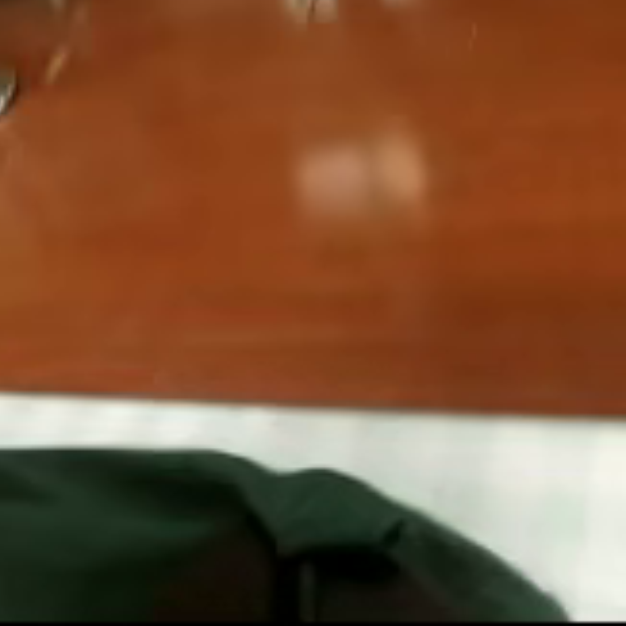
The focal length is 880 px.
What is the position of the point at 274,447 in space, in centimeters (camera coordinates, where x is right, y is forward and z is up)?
(-3.3, 75.9, -11.7)

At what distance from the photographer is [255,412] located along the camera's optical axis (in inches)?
30.96

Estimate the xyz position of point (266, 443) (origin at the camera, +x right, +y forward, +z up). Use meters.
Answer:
(-0.040, 0.765, -0.114)

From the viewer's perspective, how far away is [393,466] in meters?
0.713

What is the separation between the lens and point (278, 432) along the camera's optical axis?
76.7 cm

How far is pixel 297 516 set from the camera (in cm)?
18.0

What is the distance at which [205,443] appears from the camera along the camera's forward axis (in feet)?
2.570

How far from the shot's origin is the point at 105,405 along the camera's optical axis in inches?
33.29

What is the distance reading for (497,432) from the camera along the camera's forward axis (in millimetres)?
703

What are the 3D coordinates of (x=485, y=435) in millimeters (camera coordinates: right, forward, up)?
(138, 704, -98)

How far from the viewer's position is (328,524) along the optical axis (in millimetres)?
173

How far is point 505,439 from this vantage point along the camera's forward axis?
0.698 m
